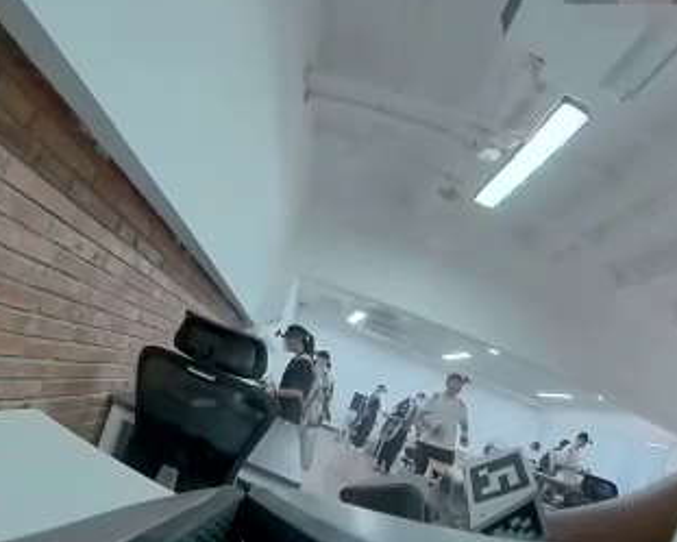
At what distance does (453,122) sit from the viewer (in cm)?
212.6

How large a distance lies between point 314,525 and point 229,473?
1128 millimetres

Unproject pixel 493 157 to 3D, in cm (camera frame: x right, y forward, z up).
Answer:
(107.5, 228.7, 78.0)

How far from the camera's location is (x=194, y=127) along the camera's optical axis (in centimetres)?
90.5

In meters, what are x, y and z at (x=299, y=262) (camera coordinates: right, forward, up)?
(-0.424, 3.665, 0.101)

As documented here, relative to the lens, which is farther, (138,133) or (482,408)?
(482,408)

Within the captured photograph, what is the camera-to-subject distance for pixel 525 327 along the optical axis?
3732mm

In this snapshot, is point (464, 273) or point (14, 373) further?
point (464, 273)

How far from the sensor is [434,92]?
7.781 feet

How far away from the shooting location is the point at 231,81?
106.0 cm

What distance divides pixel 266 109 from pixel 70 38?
1.220 metres

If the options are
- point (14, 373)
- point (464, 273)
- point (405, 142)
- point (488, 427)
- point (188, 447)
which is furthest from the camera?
point (488, 427)

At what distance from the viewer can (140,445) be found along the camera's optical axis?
935mm

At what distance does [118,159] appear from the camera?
0.688 meters

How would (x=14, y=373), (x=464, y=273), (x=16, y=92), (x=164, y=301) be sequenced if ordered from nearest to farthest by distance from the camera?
1. (x=16, y=92)
2. (x=14, y=373)
3. (x=164, y=301)
4. (x=464, y=273)

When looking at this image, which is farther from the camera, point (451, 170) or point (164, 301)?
point (451, 170)

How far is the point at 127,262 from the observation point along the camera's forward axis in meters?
0.943

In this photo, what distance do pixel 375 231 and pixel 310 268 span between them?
82.8 centimetres

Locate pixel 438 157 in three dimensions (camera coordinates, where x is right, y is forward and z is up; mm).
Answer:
(874, 2896, 967)

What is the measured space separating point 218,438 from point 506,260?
3.739 m

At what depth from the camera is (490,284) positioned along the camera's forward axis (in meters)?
3.764

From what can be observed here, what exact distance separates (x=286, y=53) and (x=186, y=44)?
98.7 centimetres

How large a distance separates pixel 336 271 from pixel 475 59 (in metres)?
2.328
